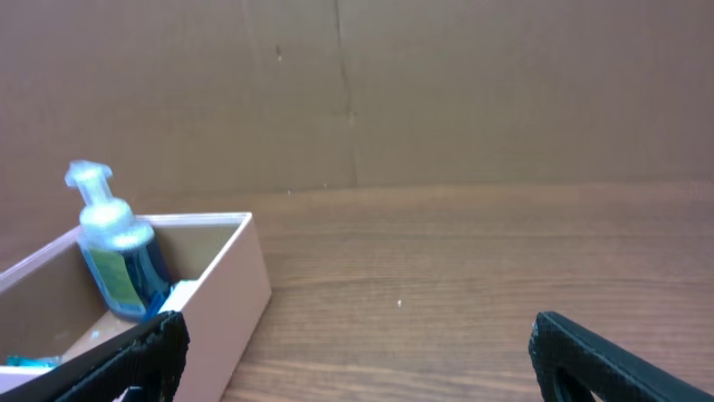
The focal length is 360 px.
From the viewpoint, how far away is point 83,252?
13.85 inches

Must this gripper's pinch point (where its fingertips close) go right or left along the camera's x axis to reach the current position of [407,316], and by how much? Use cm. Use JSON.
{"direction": "right", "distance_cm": 5.3}

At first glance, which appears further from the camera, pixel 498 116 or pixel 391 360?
pixel 498 116

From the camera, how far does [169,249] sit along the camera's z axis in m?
0.388

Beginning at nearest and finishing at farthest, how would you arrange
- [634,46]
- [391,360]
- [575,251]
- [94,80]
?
[391,360]
[575,251]
[634,46]
[94,80]

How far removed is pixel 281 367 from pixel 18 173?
2.642 ft

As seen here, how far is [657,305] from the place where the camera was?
331 mm

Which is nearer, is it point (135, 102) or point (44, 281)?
point (44, 281)

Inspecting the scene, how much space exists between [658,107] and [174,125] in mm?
765

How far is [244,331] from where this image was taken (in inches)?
13.11

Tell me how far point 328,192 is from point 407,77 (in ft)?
0.764

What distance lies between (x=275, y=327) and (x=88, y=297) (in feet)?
0.668

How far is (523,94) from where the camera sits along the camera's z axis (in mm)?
531

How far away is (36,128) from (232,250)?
664 millimetres

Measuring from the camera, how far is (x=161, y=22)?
22.26 inches

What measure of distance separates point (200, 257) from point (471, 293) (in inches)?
11.35

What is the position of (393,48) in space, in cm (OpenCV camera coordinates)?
(5.8, -22.2, 53.3)

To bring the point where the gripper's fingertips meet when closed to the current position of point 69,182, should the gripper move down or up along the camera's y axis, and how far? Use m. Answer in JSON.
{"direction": "up", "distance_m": 0.050}

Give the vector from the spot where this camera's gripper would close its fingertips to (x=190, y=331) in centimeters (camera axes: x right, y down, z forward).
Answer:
(-11.3, 5.6, 15.4)

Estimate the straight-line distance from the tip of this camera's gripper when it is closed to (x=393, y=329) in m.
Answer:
0.262

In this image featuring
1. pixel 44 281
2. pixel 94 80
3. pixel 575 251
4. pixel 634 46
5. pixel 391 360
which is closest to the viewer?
pixel 391 360

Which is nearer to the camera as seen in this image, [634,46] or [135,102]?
[634,46]

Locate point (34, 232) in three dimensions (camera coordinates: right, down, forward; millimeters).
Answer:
(-547, 57, 613)

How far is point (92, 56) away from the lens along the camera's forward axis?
1.997 feet

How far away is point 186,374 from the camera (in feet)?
0.804

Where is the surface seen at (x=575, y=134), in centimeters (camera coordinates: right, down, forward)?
(33.4, -9.8, 54.3)

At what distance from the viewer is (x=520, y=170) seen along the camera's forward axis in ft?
1.904
